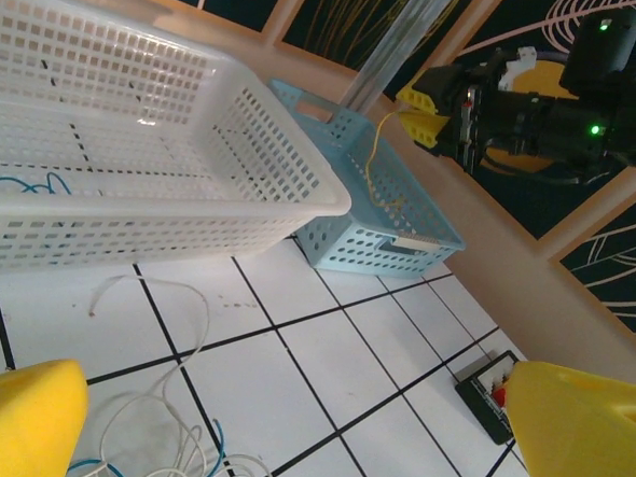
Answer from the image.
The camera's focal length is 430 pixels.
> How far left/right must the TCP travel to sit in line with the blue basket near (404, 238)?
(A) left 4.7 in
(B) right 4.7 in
B
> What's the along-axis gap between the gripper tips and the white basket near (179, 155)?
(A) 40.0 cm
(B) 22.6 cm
A
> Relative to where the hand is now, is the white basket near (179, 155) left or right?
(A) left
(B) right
A
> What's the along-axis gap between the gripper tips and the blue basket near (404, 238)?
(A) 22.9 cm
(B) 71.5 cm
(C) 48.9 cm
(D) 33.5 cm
D
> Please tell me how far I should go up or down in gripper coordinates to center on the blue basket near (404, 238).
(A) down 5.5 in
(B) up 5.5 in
A
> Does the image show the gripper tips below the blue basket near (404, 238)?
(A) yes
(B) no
A
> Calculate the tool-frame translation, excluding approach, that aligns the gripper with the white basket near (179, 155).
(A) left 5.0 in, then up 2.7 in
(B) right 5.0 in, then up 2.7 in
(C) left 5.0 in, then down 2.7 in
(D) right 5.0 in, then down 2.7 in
C
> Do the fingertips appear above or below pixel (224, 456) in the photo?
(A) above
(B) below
A
